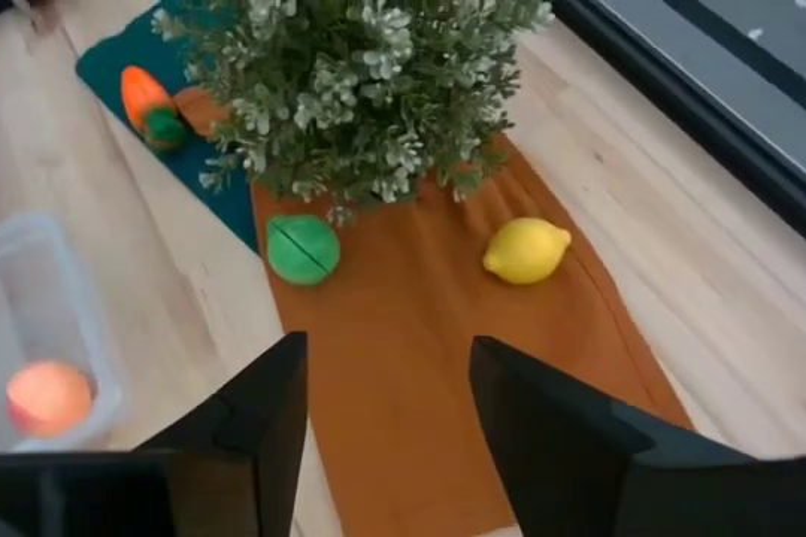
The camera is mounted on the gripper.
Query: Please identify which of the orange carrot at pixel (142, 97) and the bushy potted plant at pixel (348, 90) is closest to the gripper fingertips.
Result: the bushy potted plant
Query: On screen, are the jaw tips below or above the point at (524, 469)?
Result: above
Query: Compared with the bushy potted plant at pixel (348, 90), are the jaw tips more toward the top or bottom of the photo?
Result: bottom
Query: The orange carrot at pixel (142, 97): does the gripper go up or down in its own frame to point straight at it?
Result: up
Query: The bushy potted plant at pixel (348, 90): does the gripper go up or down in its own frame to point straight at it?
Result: up
